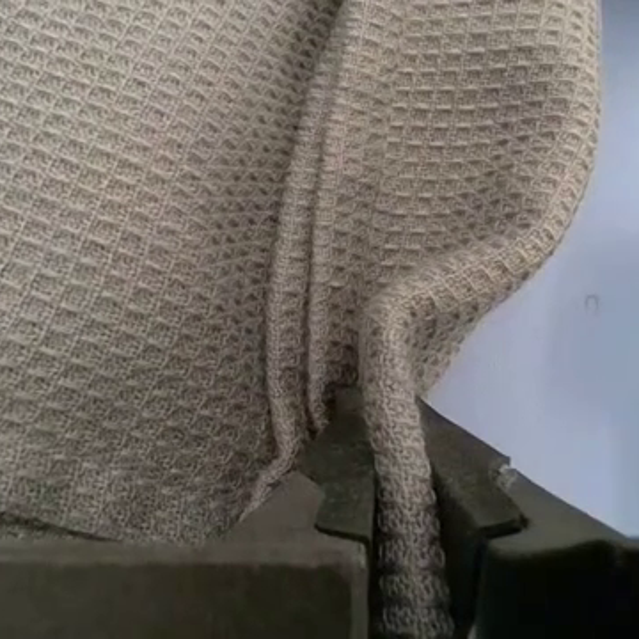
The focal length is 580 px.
Operator: whats the distance gripper tips -> the cloth at pixel <134, 219>
1) 38 millimetres
2) 85 millimetres
3) 57 millimetres
Robot: 3
